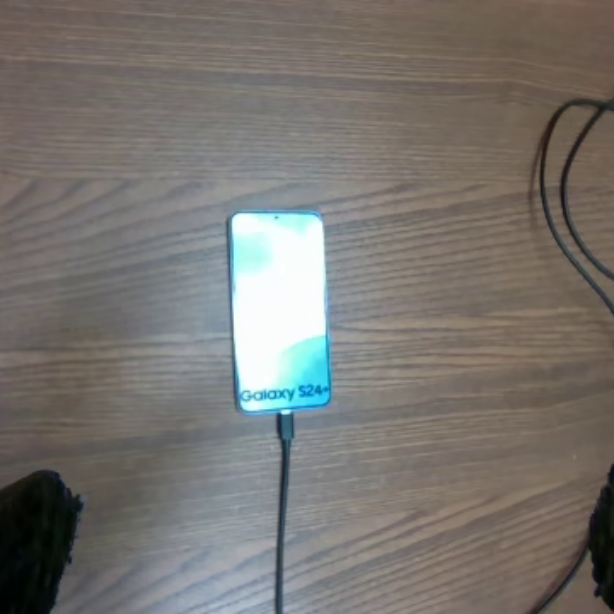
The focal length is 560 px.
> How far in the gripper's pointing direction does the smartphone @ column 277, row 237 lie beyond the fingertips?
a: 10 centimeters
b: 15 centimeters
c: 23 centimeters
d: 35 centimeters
d
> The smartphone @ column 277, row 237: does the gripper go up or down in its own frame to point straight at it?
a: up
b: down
b
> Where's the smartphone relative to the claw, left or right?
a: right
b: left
b
